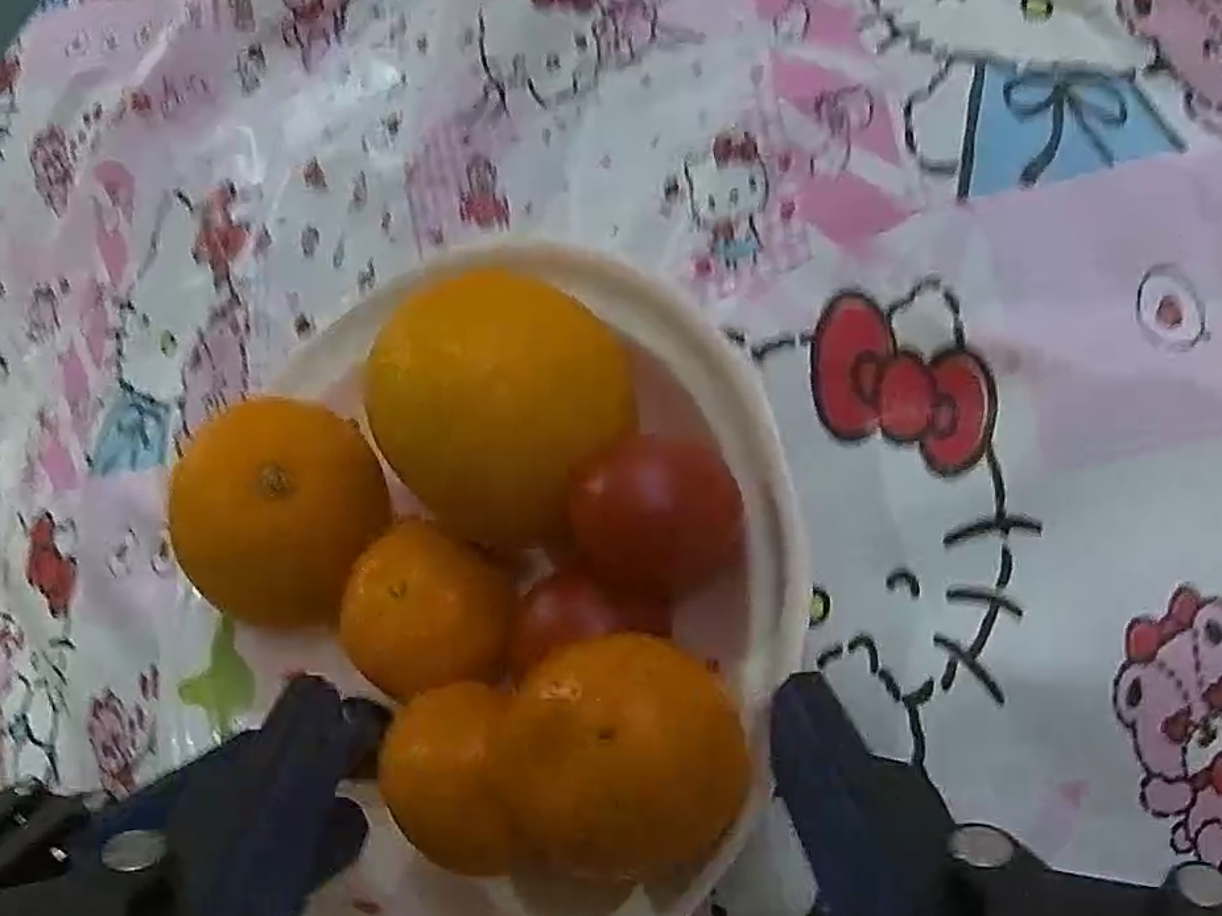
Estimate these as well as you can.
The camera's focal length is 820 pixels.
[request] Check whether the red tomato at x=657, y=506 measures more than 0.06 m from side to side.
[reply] nope
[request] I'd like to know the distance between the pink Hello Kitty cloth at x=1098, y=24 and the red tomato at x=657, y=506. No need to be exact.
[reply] 15 cm
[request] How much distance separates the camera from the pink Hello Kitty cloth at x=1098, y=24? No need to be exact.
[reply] 13 cm
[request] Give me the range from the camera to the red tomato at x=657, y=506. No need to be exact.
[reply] 15 cm
